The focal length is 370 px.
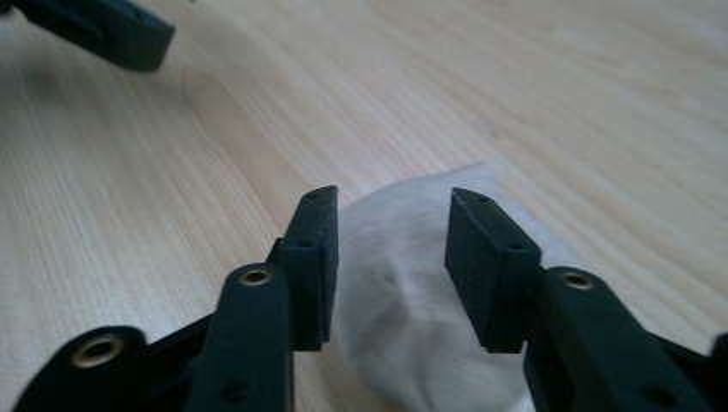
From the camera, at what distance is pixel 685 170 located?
18.4 cm

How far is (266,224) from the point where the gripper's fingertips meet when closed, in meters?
0.07

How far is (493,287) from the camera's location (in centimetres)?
7.1

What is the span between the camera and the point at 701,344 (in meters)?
0.13

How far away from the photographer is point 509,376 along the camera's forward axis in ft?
0.34

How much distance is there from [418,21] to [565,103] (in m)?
0.11

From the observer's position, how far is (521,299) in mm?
71

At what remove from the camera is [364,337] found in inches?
4.77

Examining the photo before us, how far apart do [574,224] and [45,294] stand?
21.2 cm

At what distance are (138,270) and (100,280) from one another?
0.044 ft

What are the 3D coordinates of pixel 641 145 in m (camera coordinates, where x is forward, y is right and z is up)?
(0.193, 0.145, 0.032)

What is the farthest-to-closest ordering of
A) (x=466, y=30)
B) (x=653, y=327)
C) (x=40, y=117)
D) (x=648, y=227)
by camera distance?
(x=466, y=30)
(x=40, y=117)
(x=648, y=227)
(x=653, y=327)

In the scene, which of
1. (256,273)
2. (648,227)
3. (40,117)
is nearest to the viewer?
(256,273)

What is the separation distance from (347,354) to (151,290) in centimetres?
7.7

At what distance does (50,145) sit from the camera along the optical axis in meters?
0.18

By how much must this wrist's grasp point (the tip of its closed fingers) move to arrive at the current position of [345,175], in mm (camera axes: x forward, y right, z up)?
(60, -17, 20)

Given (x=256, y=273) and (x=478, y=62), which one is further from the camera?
(x=478, y=62)

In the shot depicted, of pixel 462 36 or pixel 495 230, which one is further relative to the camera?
pixel 462 36

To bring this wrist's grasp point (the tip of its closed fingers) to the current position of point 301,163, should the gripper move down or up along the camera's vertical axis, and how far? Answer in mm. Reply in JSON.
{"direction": "up", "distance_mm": 26}

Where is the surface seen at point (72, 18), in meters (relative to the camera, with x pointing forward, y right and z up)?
(0.121, -0.095, 0.061)

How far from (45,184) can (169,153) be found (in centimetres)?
5.2

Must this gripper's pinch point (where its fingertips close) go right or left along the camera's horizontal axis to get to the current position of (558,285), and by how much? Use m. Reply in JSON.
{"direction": "right", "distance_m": 0.024}

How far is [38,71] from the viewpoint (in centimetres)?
20.8

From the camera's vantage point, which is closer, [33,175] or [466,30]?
[33,175]

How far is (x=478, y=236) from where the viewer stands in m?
0.08

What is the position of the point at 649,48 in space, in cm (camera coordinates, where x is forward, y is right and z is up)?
(24.7, 19.1, 10.5)

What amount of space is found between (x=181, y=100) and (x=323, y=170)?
9.2cm
